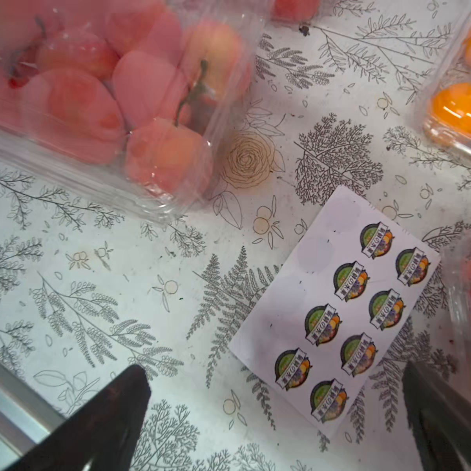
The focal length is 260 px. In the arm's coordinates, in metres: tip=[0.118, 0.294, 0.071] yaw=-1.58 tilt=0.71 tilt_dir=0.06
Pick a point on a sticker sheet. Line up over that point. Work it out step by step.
Sticker sheet: pixel (322, 326)
Spot straight below the gripper: (282, 350)
Error right in the image ≈ 0.024 m
Error up in the image ≈ 0.013 m
Image right, in the arm's axes = (cos(yaw), sin(yaw)) = (cos(-1.58), sin(-1.58)) = (-0.009, -1.000)
Image up, in the arm's axes = (-sin(yaw), cos(yaw)) = (1.000, -0.009)
Move = error right · image right + error up · image up = 0.024 · (-0.009, -1.000) + 0.013 · (1.000, -0.009) = (0.013, -0.024) m
Goal = tip + move = (0.118, 0.294) + (0.013, -0.024) = (0.131, 0.270) m
Length of the move = √(0.013² + (-0.024)²) = 0.027 m
Lined up before moving (within 0.02 m)? 0.027 ≥ 0.02, so no
